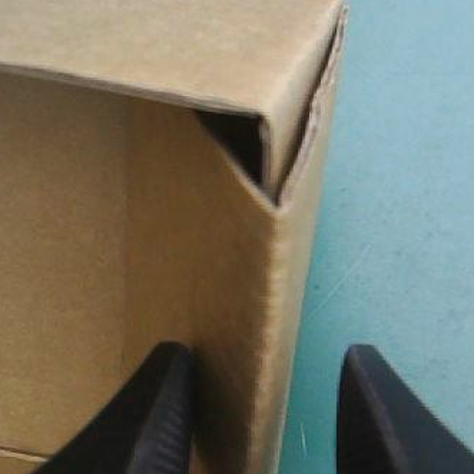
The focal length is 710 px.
Compared with the fingertips, the box located at (102, 184) sits off to the side by four centimetres left.
As shown by the wrist cam, the gripper reaches the box located at (102, 184) in aim by moving up.
Along where the gripper points, the separation between its tips and the box located at (102, 184) is seven centimetres.
